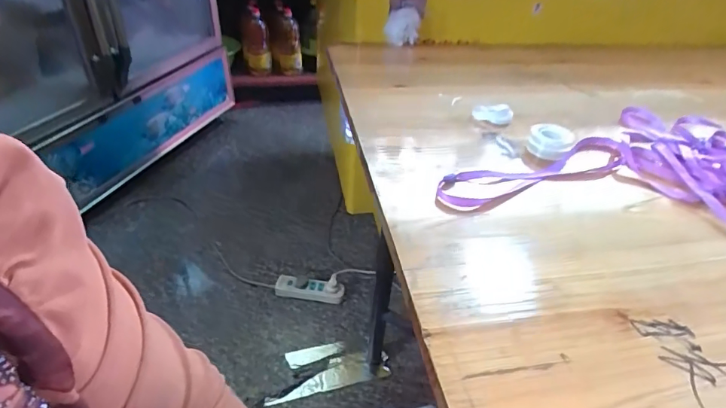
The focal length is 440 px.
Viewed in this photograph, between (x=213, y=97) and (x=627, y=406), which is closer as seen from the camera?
(x=627, y=406)

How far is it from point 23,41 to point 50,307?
163.2 centimetres

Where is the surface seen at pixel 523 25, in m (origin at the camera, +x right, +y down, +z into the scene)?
(0.316, -0.351, 0.874)

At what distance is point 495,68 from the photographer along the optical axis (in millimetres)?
717

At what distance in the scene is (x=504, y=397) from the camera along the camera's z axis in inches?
10.99

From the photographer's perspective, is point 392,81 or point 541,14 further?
point 541,14

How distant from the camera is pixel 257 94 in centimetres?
213.8

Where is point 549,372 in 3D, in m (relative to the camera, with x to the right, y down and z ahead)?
(0.123, 0.112, 0.293)

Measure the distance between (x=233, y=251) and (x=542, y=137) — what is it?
1122mm

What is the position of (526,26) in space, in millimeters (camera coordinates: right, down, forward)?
(323, -349, 874)

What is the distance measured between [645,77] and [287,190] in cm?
118.2

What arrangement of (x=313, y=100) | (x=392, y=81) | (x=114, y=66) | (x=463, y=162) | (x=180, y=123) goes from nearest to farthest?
(x=463, y=162) < (x=392, y=81) < (x=114, y=66) < (x=180, y=123) < (x=313, y=100)

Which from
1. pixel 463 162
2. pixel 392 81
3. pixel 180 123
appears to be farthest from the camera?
pixel 180 123

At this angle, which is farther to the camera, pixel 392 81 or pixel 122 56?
pixel 122 56

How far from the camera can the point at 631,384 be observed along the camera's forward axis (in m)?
0.291

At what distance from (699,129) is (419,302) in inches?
20.22

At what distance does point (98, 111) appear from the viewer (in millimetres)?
1396

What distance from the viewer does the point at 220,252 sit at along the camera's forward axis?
1.387 m

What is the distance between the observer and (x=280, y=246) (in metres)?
1.429

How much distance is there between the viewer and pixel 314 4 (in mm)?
1820

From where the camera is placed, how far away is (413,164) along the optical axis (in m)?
0.551

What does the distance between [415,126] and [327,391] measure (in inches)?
28.92

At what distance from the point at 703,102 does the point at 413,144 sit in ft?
1.698
